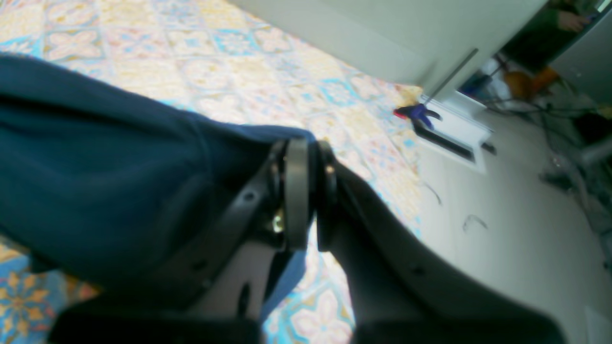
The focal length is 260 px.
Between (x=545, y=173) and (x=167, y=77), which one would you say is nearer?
(x=167, y=77)

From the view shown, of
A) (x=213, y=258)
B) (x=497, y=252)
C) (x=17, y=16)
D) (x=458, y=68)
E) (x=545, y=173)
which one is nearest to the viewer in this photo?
(x=213, y=258)

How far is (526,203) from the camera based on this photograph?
2.041 ft

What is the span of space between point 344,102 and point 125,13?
0.437 metres

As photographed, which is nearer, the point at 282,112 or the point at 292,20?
the point at 282,112

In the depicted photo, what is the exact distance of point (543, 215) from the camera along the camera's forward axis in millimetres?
622

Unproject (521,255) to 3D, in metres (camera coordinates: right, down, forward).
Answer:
(0.436, 0.166, 0.523)

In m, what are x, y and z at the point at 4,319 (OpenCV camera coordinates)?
(-0.266, 0.130, 0.225)

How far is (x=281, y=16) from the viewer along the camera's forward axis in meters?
0.595

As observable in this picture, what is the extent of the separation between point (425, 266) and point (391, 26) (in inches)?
24.66

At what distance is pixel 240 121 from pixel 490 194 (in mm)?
562

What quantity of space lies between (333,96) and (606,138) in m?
1.021

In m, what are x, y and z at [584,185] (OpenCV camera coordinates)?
(0.838, 0.038, 0.775)

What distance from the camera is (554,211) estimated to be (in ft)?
2.131

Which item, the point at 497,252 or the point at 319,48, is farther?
the point at 319,48

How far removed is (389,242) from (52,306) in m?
0.330

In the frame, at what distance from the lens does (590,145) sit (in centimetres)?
90.3

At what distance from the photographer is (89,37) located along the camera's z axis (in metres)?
0.410

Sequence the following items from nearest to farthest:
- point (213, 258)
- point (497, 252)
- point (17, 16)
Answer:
1. point (213, 258)
2. point (17, 16)
3. point (497, 252)

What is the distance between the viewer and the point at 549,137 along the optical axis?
87.2 centimetres

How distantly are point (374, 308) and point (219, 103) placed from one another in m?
0.430

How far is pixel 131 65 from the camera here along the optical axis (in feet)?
1.350

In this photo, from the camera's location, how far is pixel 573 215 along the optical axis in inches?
26.57
